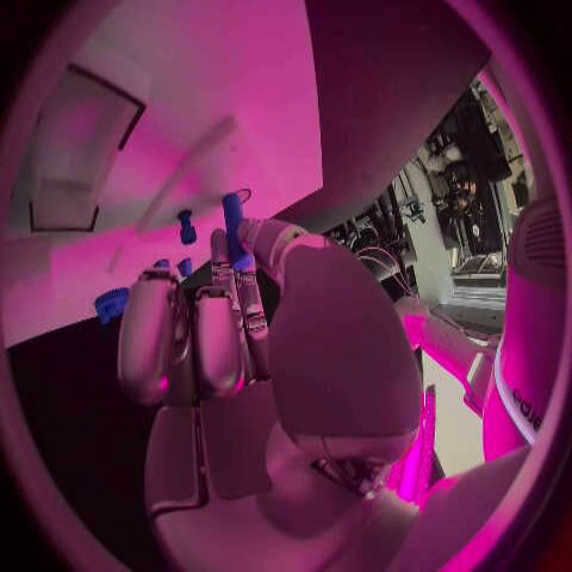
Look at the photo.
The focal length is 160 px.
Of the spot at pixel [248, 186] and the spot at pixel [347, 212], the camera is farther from the spot at pixel [347, 212].
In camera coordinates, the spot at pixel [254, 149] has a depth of 100 mm.
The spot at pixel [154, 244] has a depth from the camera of 127 mm.
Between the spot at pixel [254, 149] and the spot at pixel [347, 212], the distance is 415 mm.
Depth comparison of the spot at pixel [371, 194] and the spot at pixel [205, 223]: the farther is the spot at pixel [371, 194].
